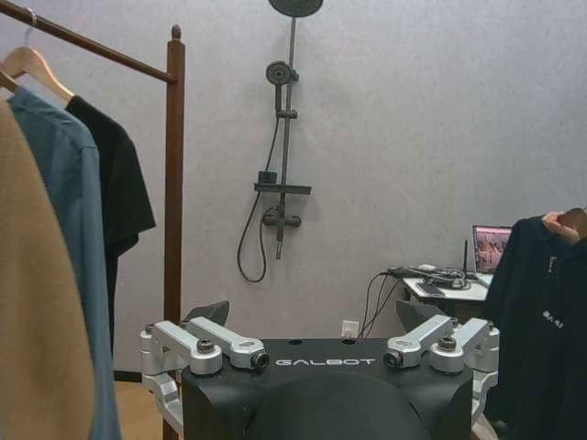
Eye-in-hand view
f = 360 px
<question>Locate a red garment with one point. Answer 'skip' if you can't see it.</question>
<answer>skip</answer>
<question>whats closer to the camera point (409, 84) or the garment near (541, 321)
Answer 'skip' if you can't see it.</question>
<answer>garment near (541, 321)</answer>
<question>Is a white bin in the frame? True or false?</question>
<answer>false</answer>
